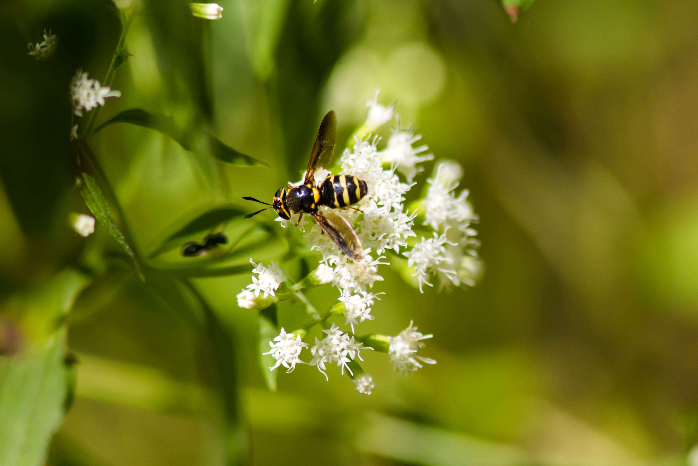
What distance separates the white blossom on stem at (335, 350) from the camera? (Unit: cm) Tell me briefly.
Close to 9.8 cm.
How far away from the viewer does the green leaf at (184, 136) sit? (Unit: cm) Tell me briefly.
10.5 cm, roughly.
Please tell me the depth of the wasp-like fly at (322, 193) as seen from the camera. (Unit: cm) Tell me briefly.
Roughly 10.2 cm from the viewpoint.
